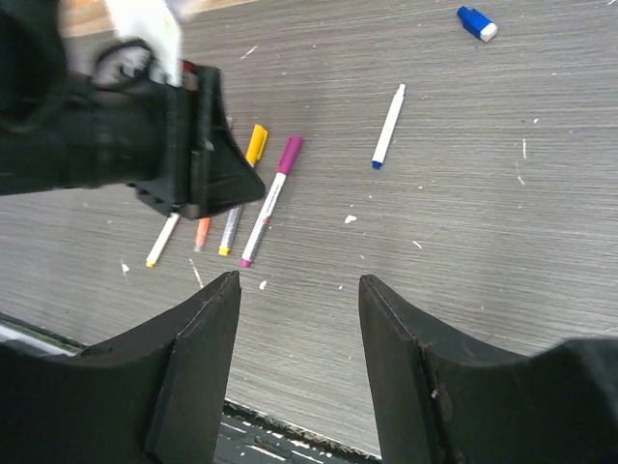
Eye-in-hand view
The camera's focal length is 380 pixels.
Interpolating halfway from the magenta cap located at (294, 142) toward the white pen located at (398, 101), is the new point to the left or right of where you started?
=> Right.
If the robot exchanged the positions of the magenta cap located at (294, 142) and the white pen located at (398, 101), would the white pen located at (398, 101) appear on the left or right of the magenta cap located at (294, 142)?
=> Left.
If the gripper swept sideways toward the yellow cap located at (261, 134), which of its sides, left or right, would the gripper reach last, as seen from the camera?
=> Left.
